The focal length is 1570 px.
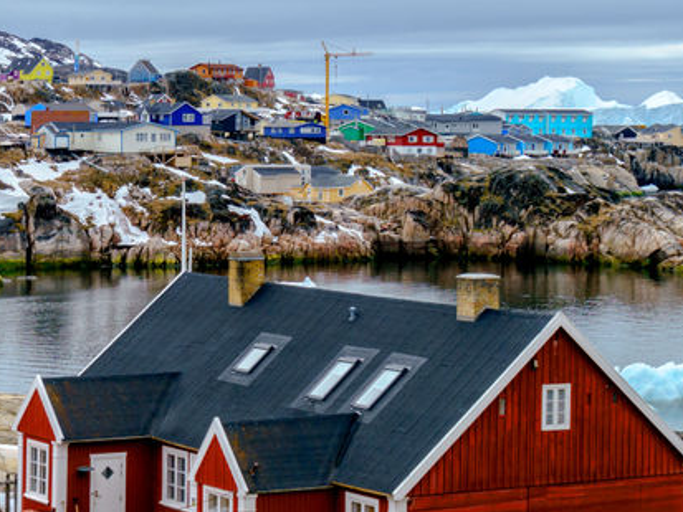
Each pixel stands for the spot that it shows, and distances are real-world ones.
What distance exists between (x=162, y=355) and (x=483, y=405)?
407 inches

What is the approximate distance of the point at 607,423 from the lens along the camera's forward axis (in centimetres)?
3376

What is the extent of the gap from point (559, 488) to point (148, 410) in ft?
31.3

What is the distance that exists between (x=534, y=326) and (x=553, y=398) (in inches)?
62.9

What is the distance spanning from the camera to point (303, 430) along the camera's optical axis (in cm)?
3251

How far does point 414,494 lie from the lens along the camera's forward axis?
30981 millimetres

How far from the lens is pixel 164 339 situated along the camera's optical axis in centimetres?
3968

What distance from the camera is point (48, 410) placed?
35495 mm

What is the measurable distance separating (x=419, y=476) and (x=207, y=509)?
481 centimetres

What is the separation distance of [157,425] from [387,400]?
6.01 m

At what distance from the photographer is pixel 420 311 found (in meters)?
35.4

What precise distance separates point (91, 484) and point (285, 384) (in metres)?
5.01

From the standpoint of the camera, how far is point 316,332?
3640 cm

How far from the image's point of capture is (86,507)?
35.8m

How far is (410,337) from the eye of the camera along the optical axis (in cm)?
3474

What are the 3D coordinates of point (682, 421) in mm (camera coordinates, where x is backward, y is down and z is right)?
(-70770, 7140, 14523)

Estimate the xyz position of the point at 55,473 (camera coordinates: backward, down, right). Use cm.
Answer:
(-3551, 496, -651)

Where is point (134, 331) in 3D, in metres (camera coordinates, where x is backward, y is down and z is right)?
(-40.88, 1.98, -5.41)
